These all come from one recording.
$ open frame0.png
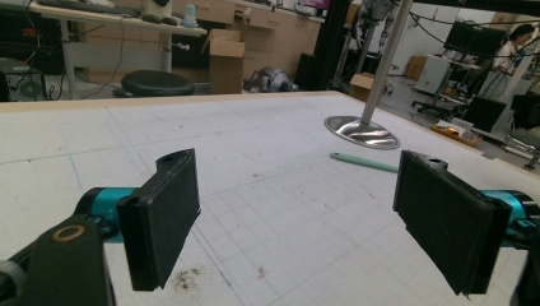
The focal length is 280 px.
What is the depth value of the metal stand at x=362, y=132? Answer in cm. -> 50.9
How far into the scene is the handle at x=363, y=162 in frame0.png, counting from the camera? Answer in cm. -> 41.0
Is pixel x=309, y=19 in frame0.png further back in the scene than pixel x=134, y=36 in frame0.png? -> yes
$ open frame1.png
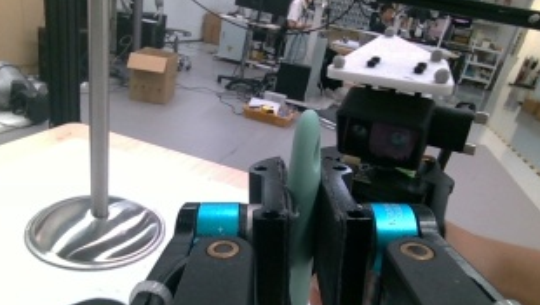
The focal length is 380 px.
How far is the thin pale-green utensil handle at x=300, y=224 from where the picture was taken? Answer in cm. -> 9.6
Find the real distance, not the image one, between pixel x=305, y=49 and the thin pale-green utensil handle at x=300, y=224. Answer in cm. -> 352.4
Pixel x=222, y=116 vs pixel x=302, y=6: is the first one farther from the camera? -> no
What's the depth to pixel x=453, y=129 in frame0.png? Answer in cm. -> 247.8
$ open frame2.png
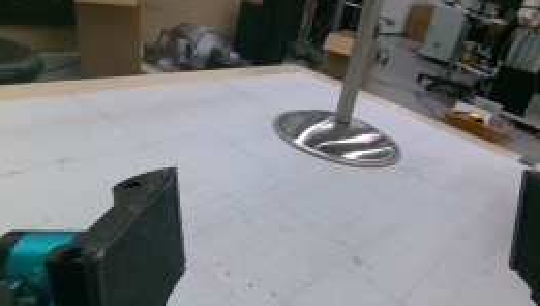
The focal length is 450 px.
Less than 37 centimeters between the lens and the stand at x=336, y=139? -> no
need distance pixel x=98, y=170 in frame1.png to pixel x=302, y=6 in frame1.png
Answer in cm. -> 341.2
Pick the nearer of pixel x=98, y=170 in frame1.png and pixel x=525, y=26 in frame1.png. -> pixel x=98, y=170 in frame1.png
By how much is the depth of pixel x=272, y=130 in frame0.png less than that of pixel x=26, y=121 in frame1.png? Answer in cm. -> 154.9
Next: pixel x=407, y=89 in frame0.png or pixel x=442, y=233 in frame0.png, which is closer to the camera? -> pixel x=442, y=233 in frame0.png
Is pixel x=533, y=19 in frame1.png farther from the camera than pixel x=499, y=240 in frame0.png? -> yes
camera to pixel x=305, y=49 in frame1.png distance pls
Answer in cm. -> 347.7
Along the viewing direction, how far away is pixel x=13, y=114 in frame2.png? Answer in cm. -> 40.3
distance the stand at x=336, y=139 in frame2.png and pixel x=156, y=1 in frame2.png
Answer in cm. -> 245.5
